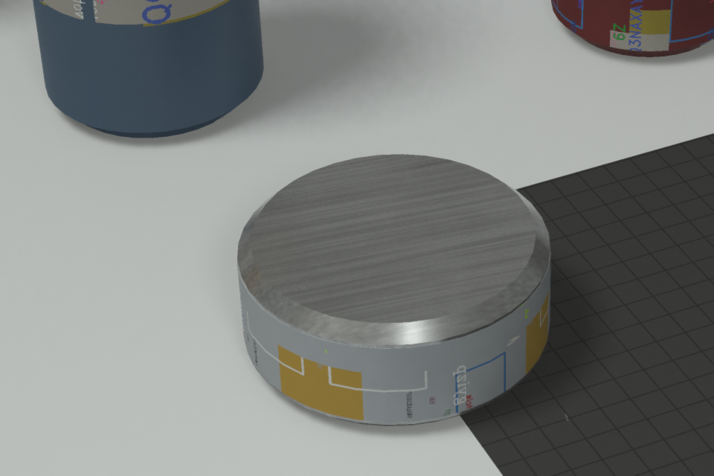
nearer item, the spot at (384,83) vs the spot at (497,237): The spot at (497,237)
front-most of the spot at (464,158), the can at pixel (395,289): The can at pixel (395,289)
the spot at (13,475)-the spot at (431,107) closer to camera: The spot at (13,475)
